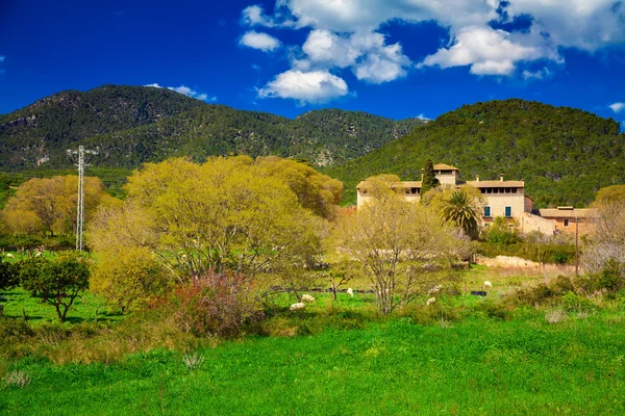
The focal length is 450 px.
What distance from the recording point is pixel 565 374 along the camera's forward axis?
9.40 m

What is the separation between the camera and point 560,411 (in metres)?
7.46

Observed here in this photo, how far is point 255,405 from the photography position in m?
8.41

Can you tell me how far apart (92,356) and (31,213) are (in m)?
58.2

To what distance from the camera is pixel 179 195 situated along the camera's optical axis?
835 inches

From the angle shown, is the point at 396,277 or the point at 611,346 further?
the point at 396,277

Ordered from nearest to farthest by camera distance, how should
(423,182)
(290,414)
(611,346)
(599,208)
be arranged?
(290,414) < (611,346) < (599,208) < (423,182)

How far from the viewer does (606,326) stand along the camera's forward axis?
45.2 feet

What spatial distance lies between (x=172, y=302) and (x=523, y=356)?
10.7 m

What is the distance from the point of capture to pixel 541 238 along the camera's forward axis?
50156 mm

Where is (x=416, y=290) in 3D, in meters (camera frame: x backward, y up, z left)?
(-20.92, -3.86, -4.83)

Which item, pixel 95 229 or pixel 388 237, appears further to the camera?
pixel 95 229

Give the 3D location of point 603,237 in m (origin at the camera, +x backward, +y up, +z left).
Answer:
(-37.34, -2.47, -24.20)

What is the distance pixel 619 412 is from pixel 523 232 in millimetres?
53437

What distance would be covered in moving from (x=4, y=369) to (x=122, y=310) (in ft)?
41.2

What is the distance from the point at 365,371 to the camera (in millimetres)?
10281

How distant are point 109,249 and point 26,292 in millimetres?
12811

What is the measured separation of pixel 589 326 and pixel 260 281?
12168 mm

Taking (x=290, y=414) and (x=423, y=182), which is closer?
(x=290, y=414)

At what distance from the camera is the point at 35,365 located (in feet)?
39.1

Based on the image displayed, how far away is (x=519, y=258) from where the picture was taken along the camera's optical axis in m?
44.0

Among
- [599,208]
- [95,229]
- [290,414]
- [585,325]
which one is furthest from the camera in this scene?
[599,208]

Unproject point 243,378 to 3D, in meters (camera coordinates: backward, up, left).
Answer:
(-10.41, -3.95, 1.61)
